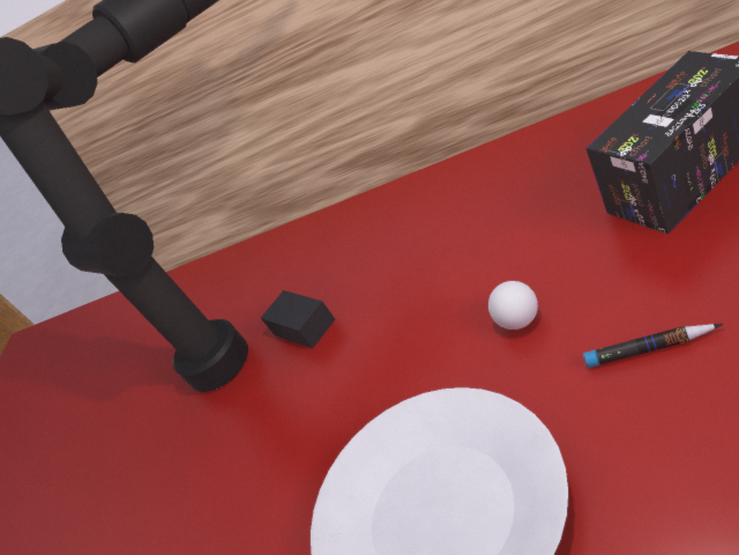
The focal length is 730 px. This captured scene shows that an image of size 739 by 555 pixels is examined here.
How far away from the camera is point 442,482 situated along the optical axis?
1.742 feet

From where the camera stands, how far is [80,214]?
0.605 m

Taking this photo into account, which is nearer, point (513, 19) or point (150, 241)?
point (150, 241)

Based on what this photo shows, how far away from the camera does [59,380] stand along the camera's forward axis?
872 millimetres

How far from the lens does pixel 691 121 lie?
57.1 centimetres

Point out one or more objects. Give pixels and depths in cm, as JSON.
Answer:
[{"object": "box", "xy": [679, 139], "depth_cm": 56.9}, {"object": "block", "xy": [298, 318], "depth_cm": 70.1}, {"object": "marker", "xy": [646, 343], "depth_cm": 52.8}, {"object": "ball", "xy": [513, 305], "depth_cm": 58.0}]

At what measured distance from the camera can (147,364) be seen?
0.813 meters

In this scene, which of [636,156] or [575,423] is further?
[636,156]

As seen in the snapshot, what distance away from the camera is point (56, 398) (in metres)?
0.849

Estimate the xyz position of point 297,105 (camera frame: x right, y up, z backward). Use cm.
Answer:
(-11.4, 27.1, -115.1)

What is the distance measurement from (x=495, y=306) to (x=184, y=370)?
1.043 feet

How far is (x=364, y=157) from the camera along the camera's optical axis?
3.987 feet

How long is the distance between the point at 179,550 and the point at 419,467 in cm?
21.9

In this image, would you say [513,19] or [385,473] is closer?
[385,473]

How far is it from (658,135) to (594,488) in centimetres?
27.9

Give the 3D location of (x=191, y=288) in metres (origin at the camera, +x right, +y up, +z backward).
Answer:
(-0.217, -0.013, -0.884)

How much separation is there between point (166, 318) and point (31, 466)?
0.257 meters

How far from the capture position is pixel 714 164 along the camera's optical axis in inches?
23.87
